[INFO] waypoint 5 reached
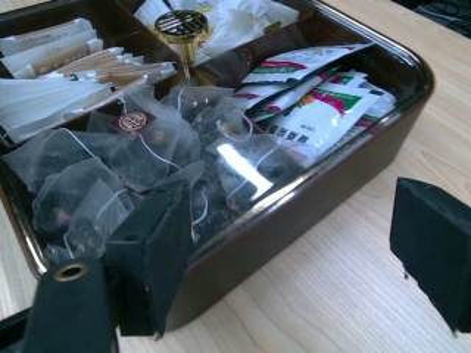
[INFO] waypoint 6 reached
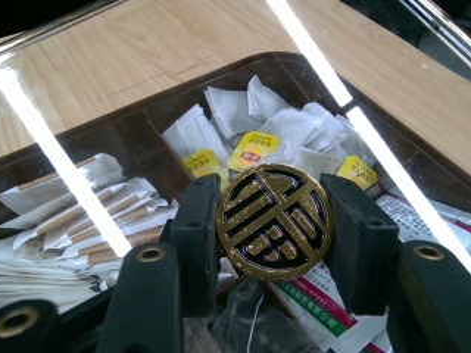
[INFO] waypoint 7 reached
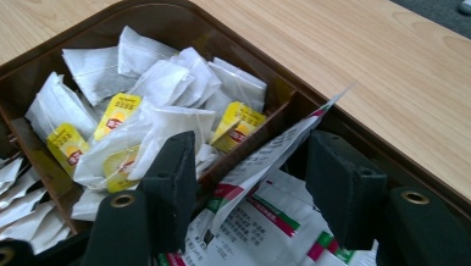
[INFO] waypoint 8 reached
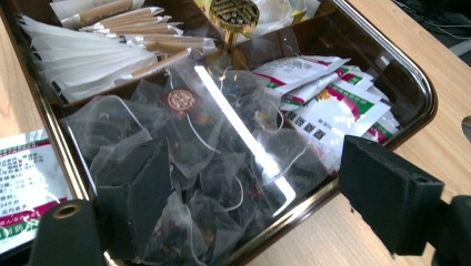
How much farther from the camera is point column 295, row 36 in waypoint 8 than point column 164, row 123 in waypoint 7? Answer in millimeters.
87 mm
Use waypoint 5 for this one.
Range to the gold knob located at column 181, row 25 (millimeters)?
about 199 mm
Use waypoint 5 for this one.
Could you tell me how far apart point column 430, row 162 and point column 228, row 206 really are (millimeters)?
about 171 mm
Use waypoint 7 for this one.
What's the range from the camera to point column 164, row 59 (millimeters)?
about 188 mm
